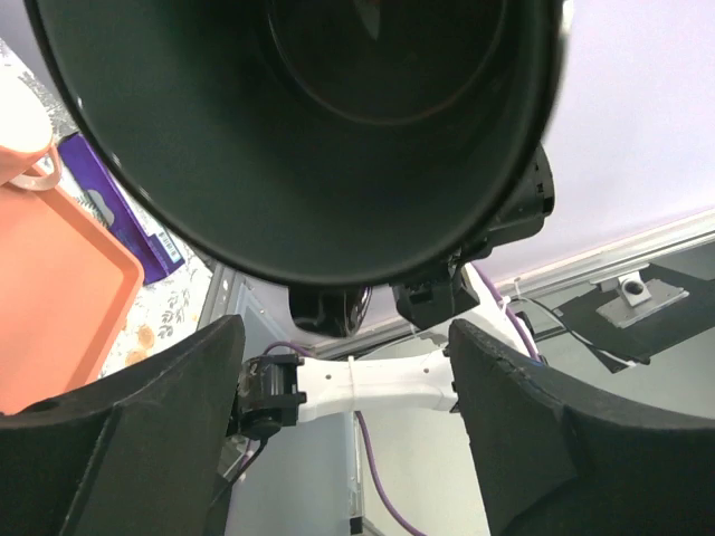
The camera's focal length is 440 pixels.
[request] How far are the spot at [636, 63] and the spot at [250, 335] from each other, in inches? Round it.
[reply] ~27 in
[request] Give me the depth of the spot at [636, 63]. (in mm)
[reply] ~565 mm
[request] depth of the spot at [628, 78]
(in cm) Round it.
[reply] ~58 cm
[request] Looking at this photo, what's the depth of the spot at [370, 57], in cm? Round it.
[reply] ~13 cm
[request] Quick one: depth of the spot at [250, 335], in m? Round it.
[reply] ~0.76 m
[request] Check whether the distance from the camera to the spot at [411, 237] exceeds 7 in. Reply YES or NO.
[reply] NO
